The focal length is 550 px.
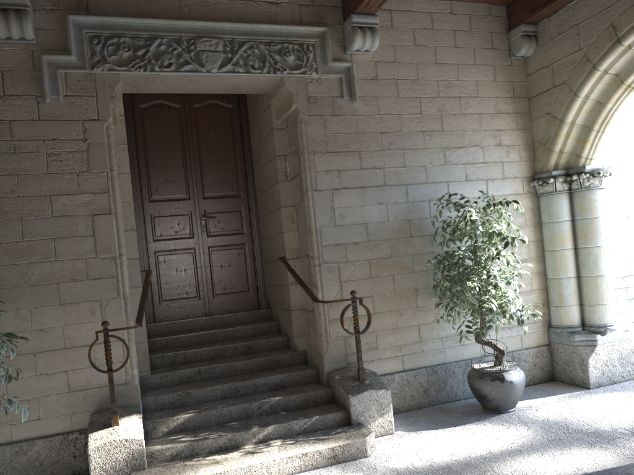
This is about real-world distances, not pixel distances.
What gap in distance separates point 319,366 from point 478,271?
4.36 feet

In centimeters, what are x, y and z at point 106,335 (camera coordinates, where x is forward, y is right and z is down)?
(319, -122, 42)

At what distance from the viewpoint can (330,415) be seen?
3.57 m

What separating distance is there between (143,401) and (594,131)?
12.7 feet

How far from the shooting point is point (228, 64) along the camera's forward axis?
3.75 m

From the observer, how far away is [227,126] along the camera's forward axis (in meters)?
4.97

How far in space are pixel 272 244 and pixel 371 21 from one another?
1891 millimetres

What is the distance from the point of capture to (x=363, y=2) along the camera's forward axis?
12.3 feet

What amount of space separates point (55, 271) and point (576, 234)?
3.87 metres

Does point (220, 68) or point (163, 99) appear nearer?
point (220, 68)

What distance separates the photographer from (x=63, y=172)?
3421 mm

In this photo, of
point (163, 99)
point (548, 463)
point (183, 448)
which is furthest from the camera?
point (163, 99)

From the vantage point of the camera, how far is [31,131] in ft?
11.0

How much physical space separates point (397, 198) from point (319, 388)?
5.04ft

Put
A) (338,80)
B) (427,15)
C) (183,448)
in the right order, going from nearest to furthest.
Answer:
(183,448) → (338,80) → (427,15)

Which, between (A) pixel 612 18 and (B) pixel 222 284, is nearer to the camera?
(A) pixel 612 18

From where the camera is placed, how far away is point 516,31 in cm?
446

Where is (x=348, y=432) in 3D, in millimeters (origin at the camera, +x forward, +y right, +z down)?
(3439, 196, 1064)

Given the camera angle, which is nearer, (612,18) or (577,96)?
(612,18)

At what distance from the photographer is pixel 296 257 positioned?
4317 millimetres

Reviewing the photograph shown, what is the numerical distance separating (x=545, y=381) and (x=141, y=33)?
13.3 feet

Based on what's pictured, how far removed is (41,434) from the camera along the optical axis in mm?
3346

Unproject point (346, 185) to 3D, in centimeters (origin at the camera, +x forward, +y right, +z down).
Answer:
(405, 22, -57)
